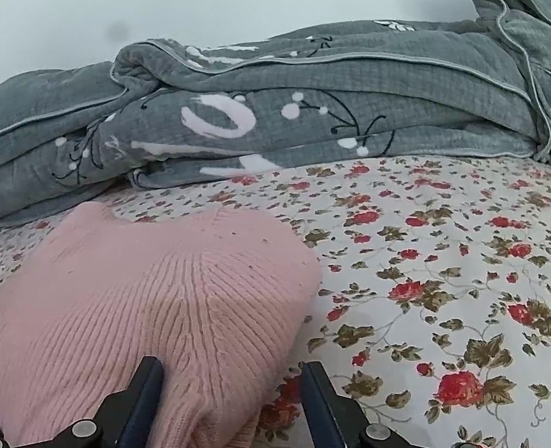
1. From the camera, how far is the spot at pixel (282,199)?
around 33.9cm
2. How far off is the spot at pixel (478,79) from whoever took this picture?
around 34.1cm
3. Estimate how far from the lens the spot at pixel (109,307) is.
around 13.4cm
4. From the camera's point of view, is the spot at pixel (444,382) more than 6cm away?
yes
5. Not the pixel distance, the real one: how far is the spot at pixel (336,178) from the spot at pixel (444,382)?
around 27.7cm
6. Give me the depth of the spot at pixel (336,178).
around 36.4cm
